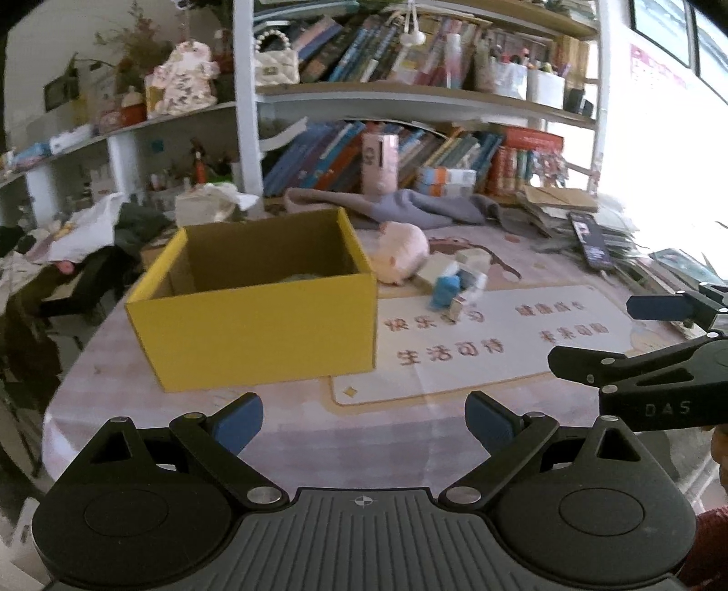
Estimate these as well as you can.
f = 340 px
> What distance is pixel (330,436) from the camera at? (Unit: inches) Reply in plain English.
Roughly 12.0 in.
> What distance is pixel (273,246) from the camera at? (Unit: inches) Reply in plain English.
Roughly 19.0 in.
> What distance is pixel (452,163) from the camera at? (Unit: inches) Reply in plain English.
Roughly 33.0 in.
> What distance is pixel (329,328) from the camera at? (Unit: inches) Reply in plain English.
Roughly 12.8 in.
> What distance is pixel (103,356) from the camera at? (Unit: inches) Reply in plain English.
Roughly 14.7 in.
